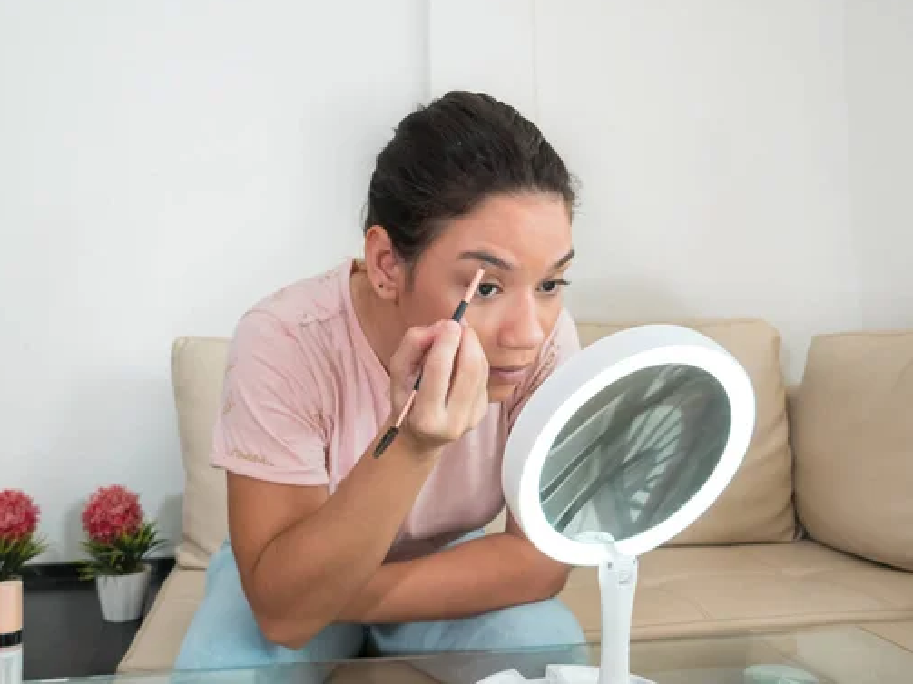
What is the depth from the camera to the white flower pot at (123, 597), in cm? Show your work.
Opposite edges: (149, 565), (104, 620)
Physical size across the view ~ 12.1 cm
Size in pixels = sqrt((149 - 104)**2 + (620 - 565)**2) = 71 px
Focal length ~ 770 px
Depth = focal length * physical size / size in pixels = 770 * 12.1 / 71 = 131.2 cm
